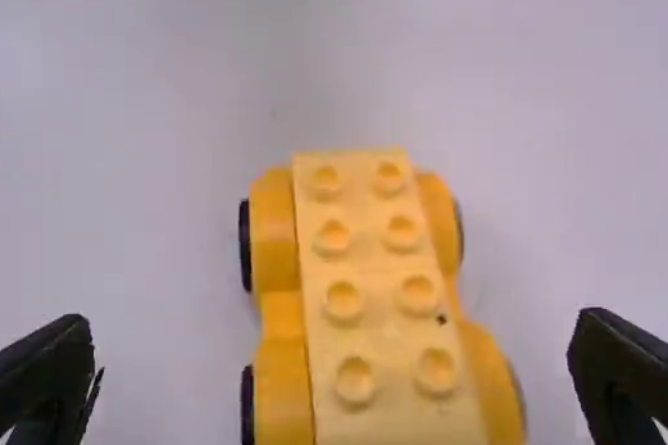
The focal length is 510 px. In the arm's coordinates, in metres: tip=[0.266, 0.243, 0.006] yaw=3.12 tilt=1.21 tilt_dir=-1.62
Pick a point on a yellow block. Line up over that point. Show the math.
Yellow block: pixel (390, 373)
Going straight down, the gripper lands at: (331, 355)
Error right in the picture ≈ 0.011 m
Error up in the picture ≈ -0.004 m
Picture right, in the arm's axes = (cos(yaw), sin(yaw)) = (cos(3.12), sin(3.12)) = (-1.000, 0.022)
Picture up, in the arm's axes = (-sin(yaw), cos(yaw)) = (-0.022, -1.000)
Move = error right * picture right + error up * picture up = 0.011 * (-1.000, 0.022) + (-0.004) * (-0.022, -1.000) = (-0.011, 0.004) m
Goal = tip + move = (0.266, 0.243) + (-0.011, 0.004) = (0.255, 0.247) m
Length of the move = sqrt((-0.011)^2 + 0.004^2) = 0.012 m
Lined up to begin with (within 0.02 m)? 0.012 < 0.02, so yes
